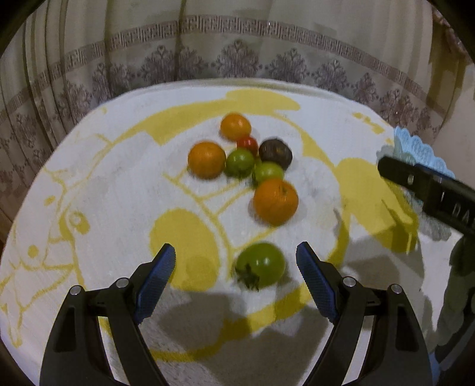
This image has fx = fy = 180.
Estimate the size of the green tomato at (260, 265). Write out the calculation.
Real size ≈ 3.4 cm
Edge pixels: (235, 275), (284, 256)
Size in pixels = √((284 − 235)² + (275 − 256)²) = 53 px
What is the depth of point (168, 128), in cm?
23.3
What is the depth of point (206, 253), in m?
0.135
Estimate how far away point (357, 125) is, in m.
0.294
